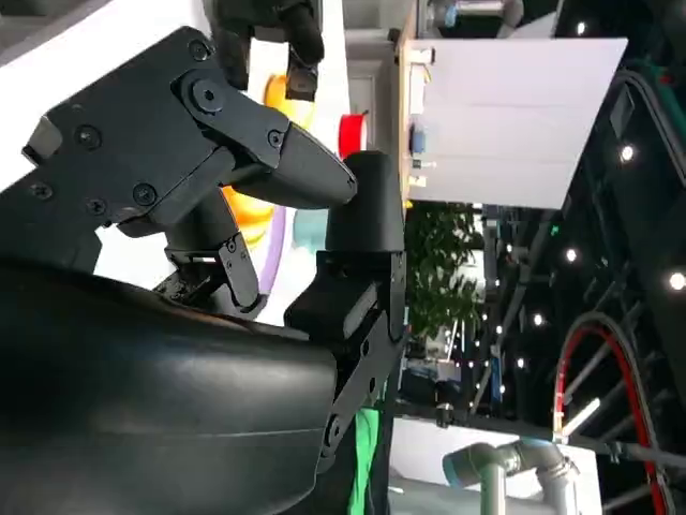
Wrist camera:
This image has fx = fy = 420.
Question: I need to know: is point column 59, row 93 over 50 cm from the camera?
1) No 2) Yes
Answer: 1

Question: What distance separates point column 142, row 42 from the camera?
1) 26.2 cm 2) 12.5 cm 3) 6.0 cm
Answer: 1

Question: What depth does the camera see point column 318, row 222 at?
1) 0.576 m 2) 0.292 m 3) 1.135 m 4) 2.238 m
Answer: 1

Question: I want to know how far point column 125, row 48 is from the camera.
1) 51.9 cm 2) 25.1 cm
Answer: 2

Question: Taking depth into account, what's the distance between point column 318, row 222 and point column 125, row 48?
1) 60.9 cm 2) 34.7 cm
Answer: 2

